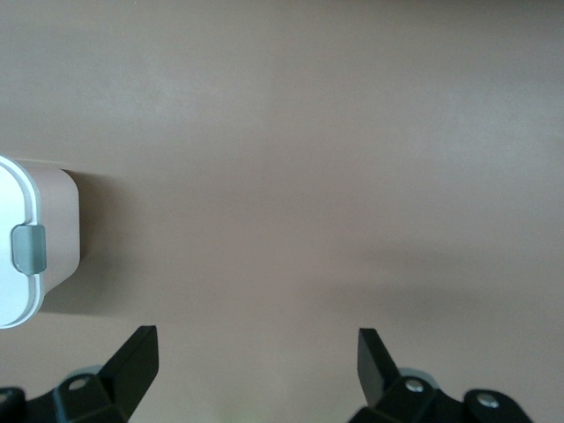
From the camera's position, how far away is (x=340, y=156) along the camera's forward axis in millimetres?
568

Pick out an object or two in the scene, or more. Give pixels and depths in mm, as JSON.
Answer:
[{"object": "box", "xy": [55, 231], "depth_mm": 488}]

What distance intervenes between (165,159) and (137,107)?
9.4 cm

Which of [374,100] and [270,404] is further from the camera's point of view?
[270,404]

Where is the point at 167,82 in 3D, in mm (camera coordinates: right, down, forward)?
(-188, -211, 548)

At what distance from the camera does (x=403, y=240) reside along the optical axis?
23.31 inches

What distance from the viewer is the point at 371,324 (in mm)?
619

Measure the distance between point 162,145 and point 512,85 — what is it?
1.904 feet

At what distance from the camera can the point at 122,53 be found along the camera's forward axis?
54.0 cm

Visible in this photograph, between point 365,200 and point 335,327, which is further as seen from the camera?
point 335,327

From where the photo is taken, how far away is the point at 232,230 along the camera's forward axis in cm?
59.0

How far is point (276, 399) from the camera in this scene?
0.65 meters

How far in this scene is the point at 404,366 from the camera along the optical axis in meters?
0.63

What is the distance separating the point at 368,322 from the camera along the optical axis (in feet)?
2.03

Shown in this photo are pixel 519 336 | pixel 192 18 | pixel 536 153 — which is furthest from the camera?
pixel 519 336

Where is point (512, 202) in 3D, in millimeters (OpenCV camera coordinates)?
(392, -18, 580)

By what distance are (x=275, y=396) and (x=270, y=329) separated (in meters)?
0.14

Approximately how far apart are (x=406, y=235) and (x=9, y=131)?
692mm
